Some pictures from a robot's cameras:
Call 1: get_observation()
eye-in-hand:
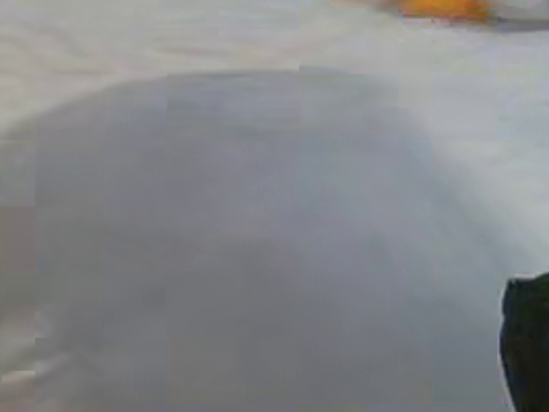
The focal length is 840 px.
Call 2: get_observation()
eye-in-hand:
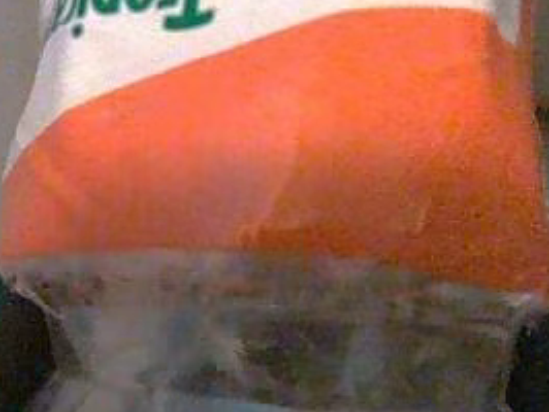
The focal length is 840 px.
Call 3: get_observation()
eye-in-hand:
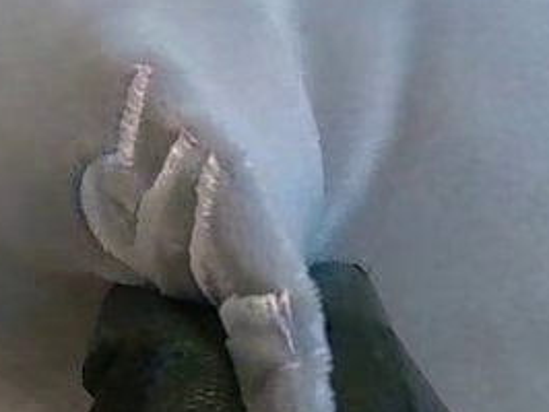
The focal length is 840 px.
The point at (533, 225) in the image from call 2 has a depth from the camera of 6.8 cm.
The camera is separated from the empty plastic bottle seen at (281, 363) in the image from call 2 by 6.6 cm.
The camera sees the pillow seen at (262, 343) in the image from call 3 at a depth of 6.6 cm.
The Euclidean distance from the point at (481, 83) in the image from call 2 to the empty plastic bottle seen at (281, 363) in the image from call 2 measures 2.6 cm.
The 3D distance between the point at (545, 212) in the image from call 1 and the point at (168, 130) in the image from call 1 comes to 27.8 cm.
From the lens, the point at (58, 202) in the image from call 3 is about 9.0 cm away.
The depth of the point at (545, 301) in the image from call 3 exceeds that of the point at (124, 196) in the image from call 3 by 3.1 cm.
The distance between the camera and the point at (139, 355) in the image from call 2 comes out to 6.8 cm.
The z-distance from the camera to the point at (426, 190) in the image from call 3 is 11.2 cm.
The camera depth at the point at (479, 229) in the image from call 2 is 6.5 cm.
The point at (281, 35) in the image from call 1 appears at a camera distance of 84.0 cm.
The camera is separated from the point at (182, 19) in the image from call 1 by 91.0 cm.
